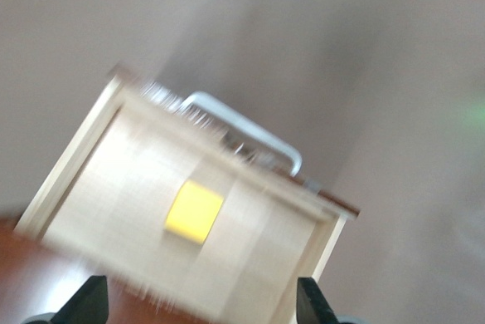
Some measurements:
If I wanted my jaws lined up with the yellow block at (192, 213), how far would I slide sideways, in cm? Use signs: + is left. 2.4
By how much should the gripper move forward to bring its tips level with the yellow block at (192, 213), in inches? 7.9
